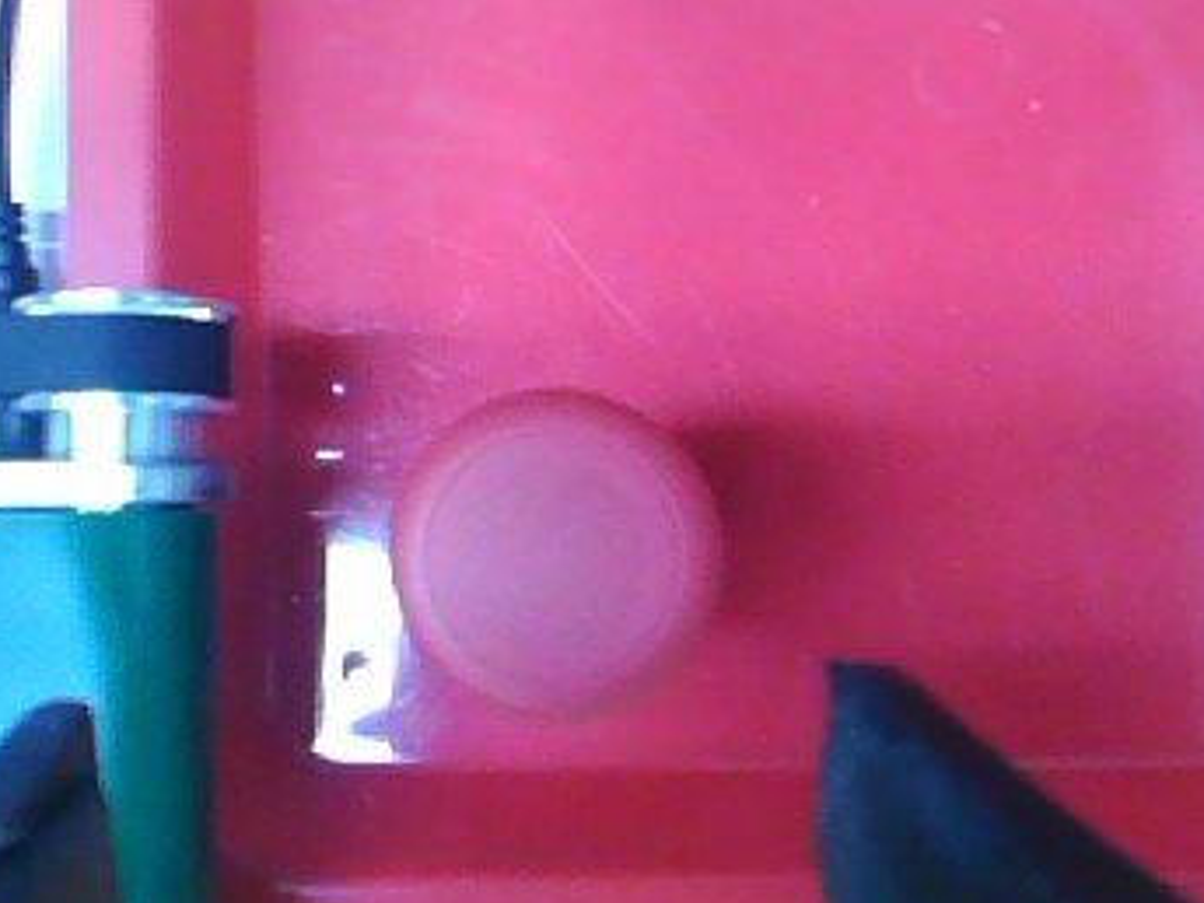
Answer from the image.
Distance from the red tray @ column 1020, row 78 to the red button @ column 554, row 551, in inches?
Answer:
around 5.1in
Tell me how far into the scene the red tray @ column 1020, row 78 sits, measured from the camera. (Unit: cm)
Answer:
around 27.3cm
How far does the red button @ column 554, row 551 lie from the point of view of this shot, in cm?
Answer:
around 19.4cm
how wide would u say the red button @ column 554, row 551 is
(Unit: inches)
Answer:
around 1.4in
